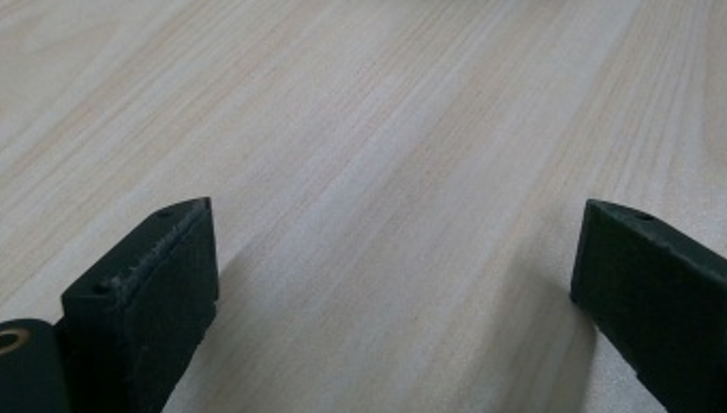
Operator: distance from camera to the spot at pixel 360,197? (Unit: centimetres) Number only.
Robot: 11
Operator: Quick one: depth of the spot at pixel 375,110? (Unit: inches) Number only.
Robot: 5
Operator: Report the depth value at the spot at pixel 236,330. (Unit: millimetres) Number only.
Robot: 98
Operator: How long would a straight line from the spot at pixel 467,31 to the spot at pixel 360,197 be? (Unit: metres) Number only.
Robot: 0.07
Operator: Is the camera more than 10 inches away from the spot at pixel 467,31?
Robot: no
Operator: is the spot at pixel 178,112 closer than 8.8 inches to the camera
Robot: yes
